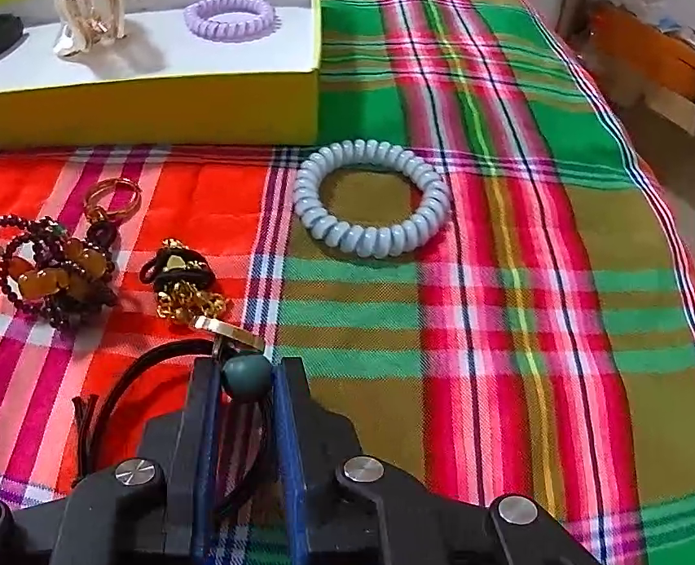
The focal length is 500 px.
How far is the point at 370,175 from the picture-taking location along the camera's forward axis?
0.184m

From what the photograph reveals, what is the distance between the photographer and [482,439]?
0.129 metres

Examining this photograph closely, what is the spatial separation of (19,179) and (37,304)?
68 mm

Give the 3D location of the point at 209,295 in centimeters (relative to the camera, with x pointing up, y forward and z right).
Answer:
(-0.4, 14.4, -4.0)

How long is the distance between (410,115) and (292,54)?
0.243ft

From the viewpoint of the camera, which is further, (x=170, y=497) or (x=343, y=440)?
(x=343, y=440)

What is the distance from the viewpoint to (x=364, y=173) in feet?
0.605

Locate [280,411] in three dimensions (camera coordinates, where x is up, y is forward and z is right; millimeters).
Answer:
(-27, 101, -13)

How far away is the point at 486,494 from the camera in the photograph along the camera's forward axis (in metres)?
0.119

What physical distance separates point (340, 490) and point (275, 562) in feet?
0.142

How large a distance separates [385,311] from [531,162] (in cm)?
10.0

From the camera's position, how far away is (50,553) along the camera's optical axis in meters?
0.056

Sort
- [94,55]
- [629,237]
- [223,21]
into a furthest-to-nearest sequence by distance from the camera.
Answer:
1. [223,21]
2. [94,55]
3. [629,237]

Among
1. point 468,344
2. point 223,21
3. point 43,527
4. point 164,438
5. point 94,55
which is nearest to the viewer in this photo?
point 43,527

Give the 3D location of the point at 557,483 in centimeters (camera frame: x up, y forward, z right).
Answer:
(-5.4, 12.1, 6.0)

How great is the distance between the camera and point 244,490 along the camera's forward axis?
11.3cm

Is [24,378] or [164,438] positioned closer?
[164,438]

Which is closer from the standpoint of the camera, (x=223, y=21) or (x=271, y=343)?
(x=271, y=343)

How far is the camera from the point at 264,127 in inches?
7.19

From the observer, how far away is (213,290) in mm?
148

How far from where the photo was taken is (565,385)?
0.140m

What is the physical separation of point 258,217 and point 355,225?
0.033 metres

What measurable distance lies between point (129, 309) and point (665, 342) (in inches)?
7.10
